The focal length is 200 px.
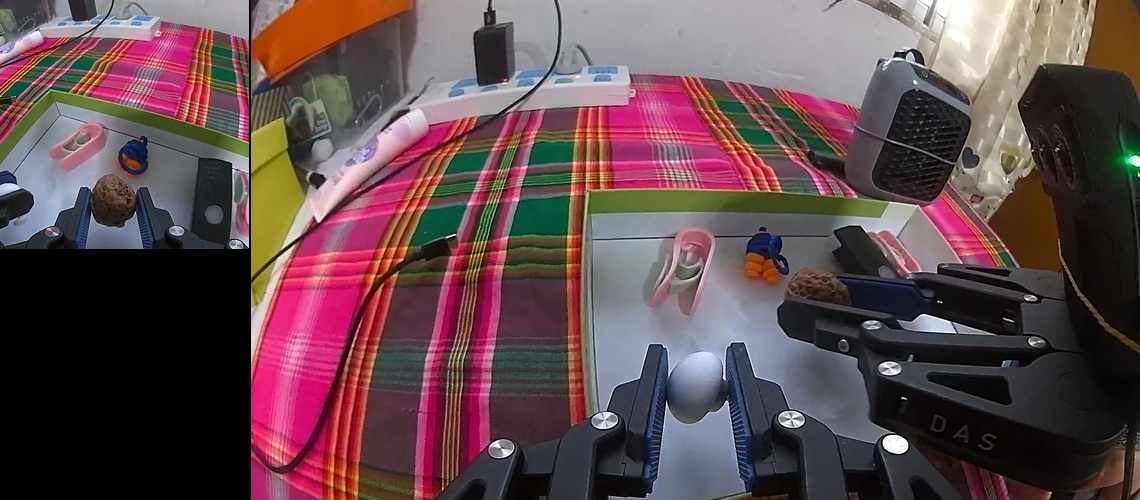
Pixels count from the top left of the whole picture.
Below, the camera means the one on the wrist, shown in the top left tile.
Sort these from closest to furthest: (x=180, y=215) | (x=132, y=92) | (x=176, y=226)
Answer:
1. (x=176, y=226)
2. (x=180, y=215)
3. (x=132, y=92)

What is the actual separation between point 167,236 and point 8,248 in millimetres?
68

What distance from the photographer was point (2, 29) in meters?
0.41

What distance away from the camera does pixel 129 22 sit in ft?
1.07

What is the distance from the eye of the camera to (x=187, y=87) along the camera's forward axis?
22.6cm

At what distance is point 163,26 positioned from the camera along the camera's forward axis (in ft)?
1.23

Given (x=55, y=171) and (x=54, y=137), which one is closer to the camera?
(x=55, y=171)

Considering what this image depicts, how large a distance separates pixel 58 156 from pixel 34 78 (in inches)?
6.58

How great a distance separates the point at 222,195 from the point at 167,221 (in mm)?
53

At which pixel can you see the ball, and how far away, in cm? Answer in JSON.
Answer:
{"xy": [3, 189], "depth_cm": 10.9}

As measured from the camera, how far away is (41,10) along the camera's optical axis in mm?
477

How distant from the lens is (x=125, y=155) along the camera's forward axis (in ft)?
0.50

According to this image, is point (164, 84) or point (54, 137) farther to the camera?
point (164, 84)

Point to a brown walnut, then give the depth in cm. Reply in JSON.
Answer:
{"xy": [113, 205], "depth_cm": 10.1}

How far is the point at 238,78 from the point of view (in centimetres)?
23.9

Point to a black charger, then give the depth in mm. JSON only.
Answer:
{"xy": [100, 22], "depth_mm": 331}

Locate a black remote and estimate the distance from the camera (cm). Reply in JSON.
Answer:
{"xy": [212, 198], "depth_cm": 11.3}

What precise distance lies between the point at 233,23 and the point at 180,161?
406mm

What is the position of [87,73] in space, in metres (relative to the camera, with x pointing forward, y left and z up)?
(0.262, 0.050, 0.069)

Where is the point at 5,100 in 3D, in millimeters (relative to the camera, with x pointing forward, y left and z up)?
(235, 159, 35)

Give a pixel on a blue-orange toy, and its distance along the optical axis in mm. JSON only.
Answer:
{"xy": [133, 153], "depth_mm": 149}

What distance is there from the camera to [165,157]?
0.16 metres
